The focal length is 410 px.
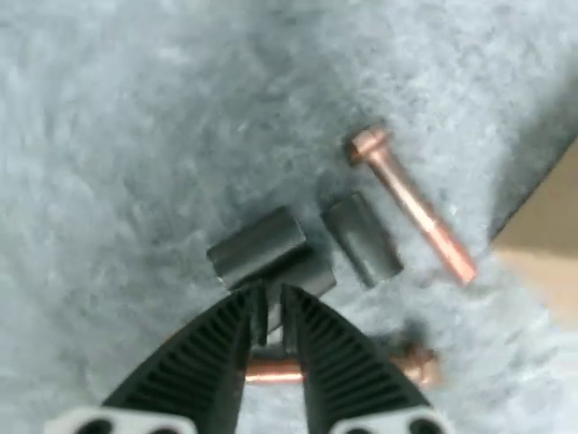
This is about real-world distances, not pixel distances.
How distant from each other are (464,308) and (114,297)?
14.1 centimetres

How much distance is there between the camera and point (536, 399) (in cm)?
17.7

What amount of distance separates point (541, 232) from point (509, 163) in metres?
0.042

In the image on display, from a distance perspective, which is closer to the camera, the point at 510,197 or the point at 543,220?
the point at 543,220

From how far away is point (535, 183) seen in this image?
178 mm

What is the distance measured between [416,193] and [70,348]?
0.470ft

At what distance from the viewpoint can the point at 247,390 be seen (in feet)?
0.521

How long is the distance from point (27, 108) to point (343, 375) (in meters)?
0.144

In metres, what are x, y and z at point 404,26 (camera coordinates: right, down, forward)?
(0.043, -0.079, 0.170)

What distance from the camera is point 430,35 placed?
17.2 cm

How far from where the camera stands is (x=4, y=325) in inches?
5.80

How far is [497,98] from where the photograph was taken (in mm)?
176

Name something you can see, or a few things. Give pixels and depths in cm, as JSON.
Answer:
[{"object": "copper bolt", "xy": [411, 204], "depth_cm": 16.2}, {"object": "dark sleeve", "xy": [257, 246], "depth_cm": 14.6}]

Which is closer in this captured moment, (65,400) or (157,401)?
(157,401)

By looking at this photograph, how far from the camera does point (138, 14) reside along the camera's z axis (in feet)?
0.512

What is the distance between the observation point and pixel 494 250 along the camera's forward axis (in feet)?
0.575

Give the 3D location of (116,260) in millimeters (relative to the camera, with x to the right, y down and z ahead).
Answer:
(-68, 16, 153)

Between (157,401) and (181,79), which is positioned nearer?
(157,401)
